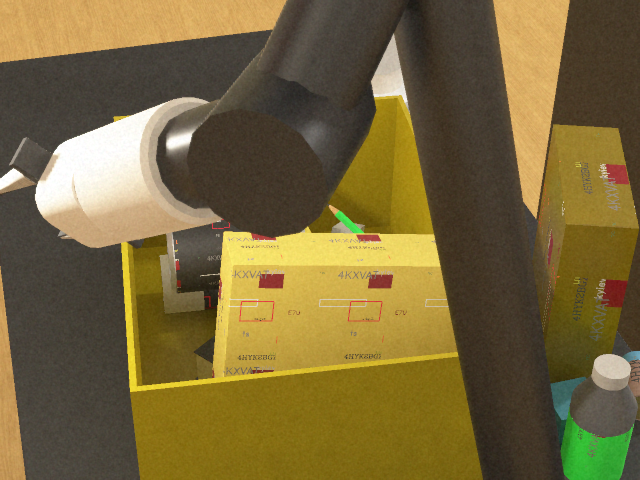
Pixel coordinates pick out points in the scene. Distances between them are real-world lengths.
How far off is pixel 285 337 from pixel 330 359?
4.6 cm

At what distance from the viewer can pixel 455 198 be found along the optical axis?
0.590 m

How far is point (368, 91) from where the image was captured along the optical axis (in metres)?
0.535

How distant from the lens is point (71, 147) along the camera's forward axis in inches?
25.40

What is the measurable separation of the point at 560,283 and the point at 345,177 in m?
0.333

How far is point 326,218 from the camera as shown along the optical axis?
132.6 cm

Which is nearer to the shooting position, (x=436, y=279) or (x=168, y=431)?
(x=168, y=431)

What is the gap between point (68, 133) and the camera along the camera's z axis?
149.8 centimetres

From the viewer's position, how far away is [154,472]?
0.953 metres

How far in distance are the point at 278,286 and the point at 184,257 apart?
11.6 cm

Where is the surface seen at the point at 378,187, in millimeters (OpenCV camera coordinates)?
(65, -58, 1312)

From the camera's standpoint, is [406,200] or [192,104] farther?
[406,200]

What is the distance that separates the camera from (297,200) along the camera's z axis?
50.2 centimetres

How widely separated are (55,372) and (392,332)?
1.168 feet

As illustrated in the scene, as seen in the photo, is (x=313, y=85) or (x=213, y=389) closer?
(x=313, y=85)

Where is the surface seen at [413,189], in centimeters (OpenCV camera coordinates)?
(9.5, -5.2, 121.2)

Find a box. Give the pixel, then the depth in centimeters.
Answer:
(583, 247), 101.3 centimeters

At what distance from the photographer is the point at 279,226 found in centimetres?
51.4
